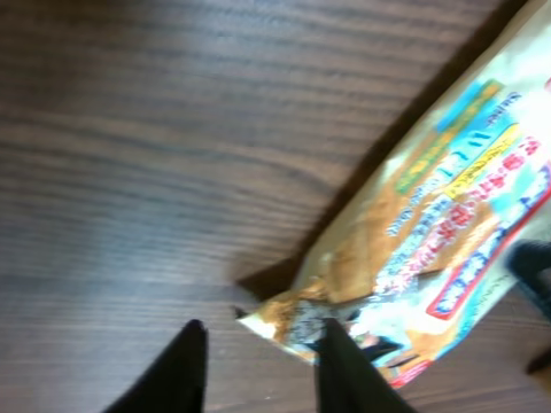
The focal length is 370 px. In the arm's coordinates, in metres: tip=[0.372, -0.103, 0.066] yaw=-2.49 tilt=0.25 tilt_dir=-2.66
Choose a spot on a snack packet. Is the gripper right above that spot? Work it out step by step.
Snack packet: pixel (507, 156)
Spot straight below the gripper: (209, 204)
Gap right in the image ≈ 0.110 m
Gap up in the image ≈ 0.026 m
Image right, in the arm's axes = (cos(yaw), sin(yaw)) = (cos(-2.49), sin(-2.49)) = (-0.795, -0.606)
Image up, in the arm's axes = (-sin(yaw), cos(yaw)) = (0.606, -0.795)
Move = gap right · image right + gap up · image up = 0.110 · (-0.795, -0.606) + 0.026 · (0.606, -0.795) = (-0.072, -0.087) m
Target = tip + move = (0.372, -0.103) + (-0.072, -0.087) = (0.300, -0.190) m
Distance to move = √((-0.072)² + (-0.087)²) = 0.113 m
Lined up (within 0.02 m)? 0.113 ≥ 0.02, so no
